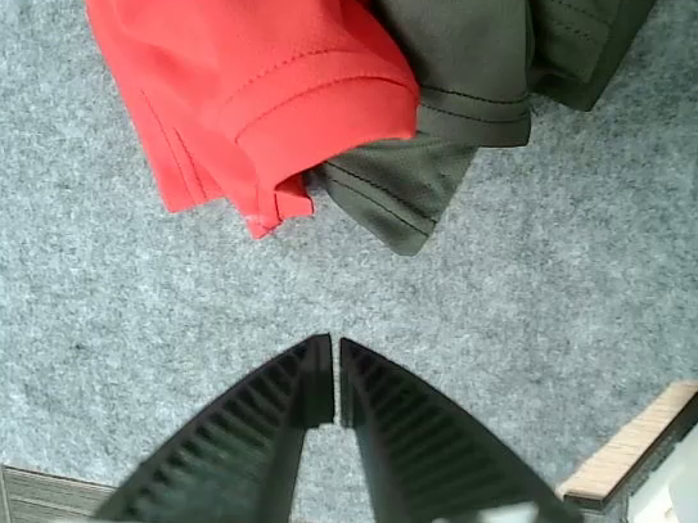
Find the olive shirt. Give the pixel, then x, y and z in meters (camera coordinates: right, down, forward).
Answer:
[499,34], at (0.041, -0.062, 0.157)

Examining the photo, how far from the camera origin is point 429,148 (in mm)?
210

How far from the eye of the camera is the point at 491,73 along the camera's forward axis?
0.543 ft

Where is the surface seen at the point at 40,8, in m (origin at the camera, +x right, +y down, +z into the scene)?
(-0.135, -0.111, 0.256)

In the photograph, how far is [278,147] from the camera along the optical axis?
16.0 cm

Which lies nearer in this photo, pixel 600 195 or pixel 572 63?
pixel 572 63

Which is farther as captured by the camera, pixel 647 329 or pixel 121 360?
pixel 121 360

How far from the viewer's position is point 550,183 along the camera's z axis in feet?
0.689

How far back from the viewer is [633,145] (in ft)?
0.652

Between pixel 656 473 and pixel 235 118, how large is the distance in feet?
0.663

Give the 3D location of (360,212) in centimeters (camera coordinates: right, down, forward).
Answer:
(0.4, -1.9, 22.4)

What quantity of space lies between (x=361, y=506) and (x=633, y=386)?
13.1 cm

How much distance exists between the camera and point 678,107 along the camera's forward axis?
0.630 feet

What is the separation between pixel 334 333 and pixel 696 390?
14.4cm

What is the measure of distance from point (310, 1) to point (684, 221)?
14.6cm

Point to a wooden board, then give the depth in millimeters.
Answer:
[626, 456], 232 millimeters

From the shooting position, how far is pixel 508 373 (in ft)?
0.761

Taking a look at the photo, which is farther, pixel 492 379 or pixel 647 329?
pixel 492 379

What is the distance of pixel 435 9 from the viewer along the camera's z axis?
161mm

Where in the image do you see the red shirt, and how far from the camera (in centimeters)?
(241,58), 14.8 centimeters
